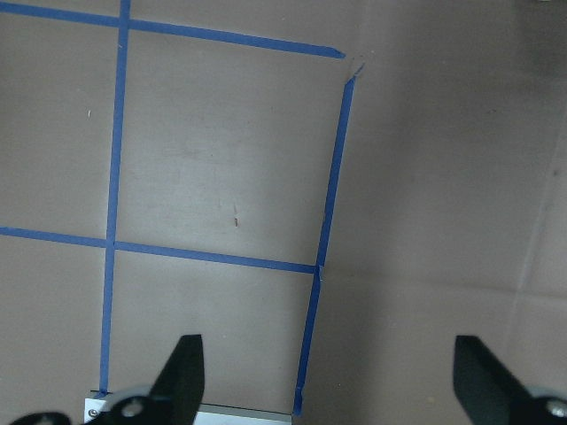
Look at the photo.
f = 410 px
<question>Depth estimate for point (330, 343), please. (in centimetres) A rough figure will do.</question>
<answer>~49 centimetres</answer>
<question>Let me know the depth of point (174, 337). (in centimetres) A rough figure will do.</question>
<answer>~49 centimetres</answer>
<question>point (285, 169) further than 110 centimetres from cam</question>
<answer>No</answer>
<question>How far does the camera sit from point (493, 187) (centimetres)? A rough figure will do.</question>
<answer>~46 centimetres</answer>
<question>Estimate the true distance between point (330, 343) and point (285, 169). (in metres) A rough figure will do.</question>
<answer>~0.21 metres</answer>
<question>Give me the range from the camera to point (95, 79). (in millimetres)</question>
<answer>~428 millimetres</answer>
